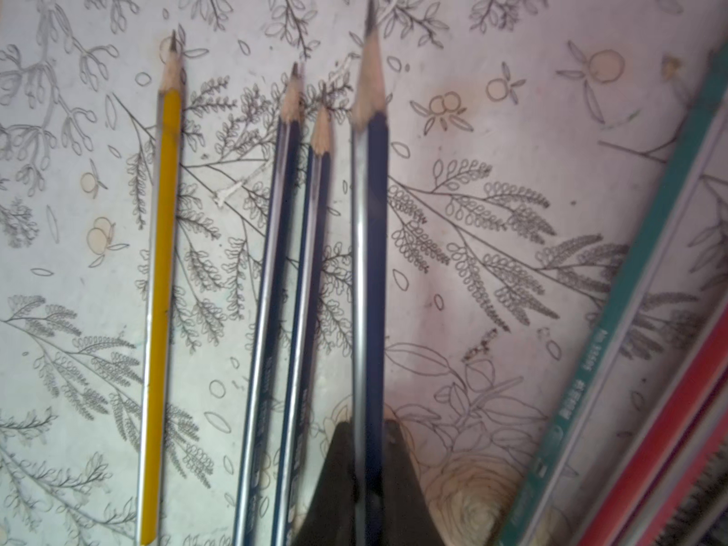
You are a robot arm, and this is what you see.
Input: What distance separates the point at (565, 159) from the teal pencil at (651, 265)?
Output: 34 millimeters or so.
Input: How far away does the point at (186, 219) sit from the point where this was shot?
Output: It's 108 millimeters away.
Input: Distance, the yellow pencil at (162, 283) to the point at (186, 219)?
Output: About 22 millimeters, straight-line.
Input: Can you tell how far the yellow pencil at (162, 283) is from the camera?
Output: 106 millimeters.
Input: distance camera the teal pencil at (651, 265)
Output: Depth: 81 millimeters.
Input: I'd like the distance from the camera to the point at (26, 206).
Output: 121 millimeters or so.
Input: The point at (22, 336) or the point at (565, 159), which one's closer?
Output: Should be the point at (565, 159).
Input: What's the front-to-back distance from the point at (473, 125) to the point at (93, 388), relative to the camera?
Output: 33 millimeters, approximately.
